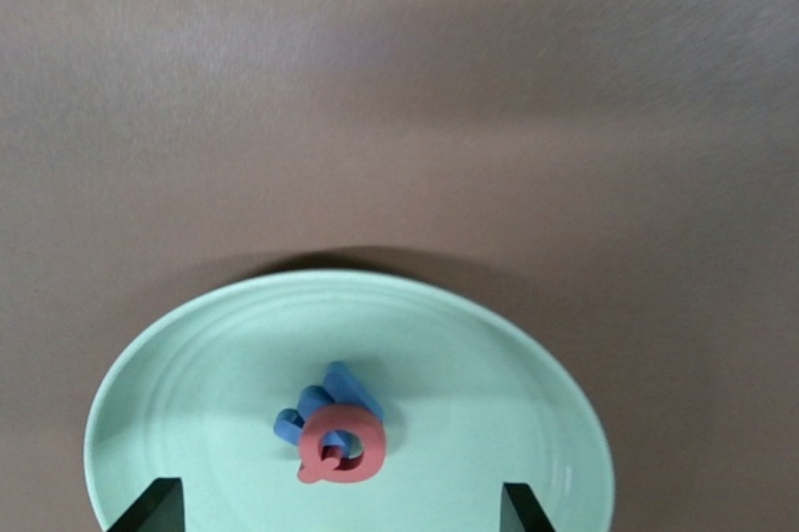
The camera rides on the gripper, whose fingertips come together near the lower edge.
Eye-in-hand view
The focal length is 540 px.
To aim the arm at the mint green plate seen at x=470, y=426, jog it 47 mm to the right and 10 mm up.
To be in line with the blue letter seen at x=325, y=401, the fingertips should slide 9 mm to the left.
Projected onto the approach axis, the distance from the fingertips to the mint green plate seen at x=470, y=426 comes to 50 mm.
From the hand camera's perspective, the blue letter seen at x=325, y=401 is offset from the gripper centerline by 23 mm up.
The forward distance from the fingertips along the gripper's axis to the blue letter seen at x=325, y=401 is 40 mm.
